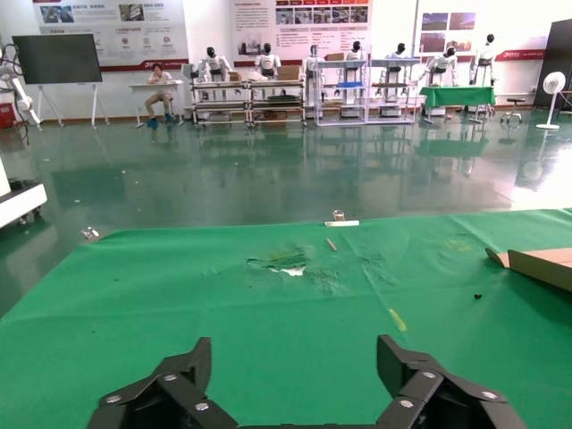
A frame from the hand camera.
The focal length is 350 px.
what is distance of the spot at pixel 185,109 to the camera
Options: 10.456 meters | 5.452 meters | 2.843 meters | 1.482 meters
5.452 meters
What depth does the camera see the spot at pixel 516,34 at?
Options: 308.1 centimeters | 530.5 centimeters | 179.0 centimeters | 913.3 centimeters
530.5 centimeters
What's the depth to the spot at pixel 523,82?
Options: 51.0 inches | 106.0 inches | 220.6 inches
220.6 inches
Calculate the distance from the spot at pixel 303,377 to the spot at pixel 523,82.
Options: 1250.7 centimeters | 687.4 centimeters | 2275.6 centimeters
687.4 centimeters
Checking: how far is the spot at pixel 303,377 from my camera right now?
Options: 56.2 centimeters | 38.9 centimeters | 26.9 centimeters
38.9 centimeters
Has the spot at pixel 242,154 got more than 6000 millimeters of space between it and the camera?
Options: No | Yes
No
